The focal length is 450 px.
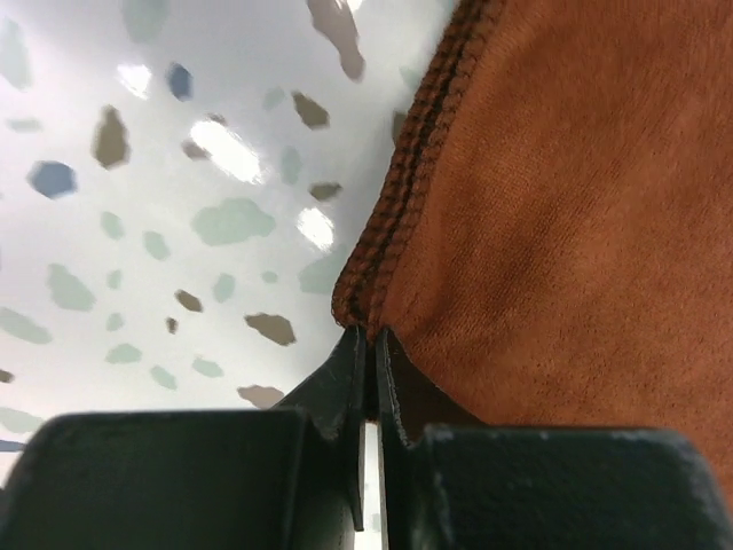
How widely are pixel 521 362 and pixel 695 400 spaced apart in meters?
0.066

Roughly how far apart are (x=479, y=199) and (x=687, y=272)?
0.074 meters

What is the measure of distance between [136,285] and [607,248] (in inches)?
6.42

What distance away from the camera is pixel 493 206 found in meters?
0.144

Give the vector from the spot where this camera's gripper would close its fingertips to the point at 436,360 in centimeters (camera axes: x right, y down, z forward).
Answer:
(2.2, 0.9, 0.4)

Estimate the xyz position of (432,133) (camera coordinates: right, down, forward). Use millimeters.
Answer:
(17, -44, 134)

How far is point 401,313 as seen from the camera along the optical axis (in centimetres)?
14.5

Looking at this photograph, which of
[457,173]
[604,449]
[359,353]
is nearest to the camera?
[604,449]

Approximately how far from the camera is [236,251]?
0.157m

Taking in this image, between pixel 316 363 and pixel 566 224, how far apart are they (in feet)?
0.327

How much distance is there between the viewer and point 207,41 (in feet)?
0.446

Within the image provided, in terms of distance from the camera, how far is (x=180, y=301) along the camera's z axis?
0.536ft

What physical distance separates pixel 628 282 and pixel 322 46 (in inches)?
4.87

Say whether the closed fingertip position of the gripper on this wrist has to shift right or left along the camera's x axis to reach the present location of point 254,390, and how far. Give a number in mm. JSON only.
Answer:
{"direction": "left", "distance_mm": 45}

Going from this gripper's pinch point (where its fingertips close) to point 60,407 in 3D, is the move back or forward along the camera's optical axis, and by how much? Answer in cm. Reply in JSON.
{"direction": "forward", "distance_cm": 3.1}

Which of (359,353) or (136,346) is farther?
(136,346)

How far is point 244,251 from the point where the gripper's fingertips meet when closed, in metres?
0.053

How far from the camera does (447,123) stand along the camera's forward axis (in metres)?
0.133

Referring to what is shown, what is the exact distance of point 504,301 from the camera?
5.93 inches

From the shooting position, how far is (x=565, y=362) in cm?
15.6

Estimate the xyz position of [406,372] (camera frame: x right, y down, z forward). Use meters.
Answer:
(0.007, 0.020, 0.101)

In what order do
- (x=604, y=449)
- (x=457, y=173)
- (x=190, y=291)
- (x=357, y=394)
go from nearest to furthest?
(x=604, y=449), (x=357, y=394), (x=457, y=173), (x=190, y=291)

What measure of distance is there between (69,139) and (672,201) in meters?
0.197

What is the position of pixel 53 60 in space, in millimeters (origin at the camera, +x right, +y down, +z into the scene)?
(-101, -69, 139)

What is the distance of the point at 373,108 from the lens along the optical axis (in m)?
0.140

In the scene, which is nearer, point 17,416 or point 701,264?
point 701,264
